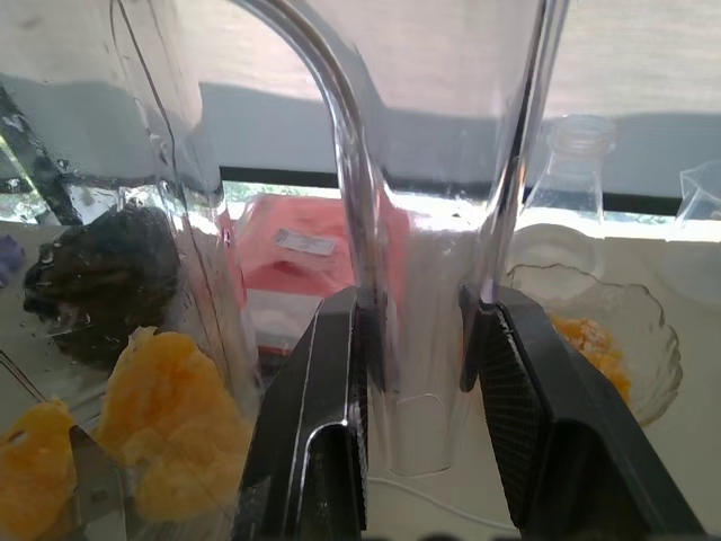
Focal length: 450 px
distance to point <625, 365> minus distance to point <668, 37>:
-201 mm.
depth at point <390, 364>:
86 mm.
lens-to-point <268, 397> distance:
64 mm.
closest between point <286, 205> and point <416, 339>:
Point <416, 339>.
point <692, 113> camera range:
580 mm.
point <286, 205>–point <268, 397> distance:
436 mm.
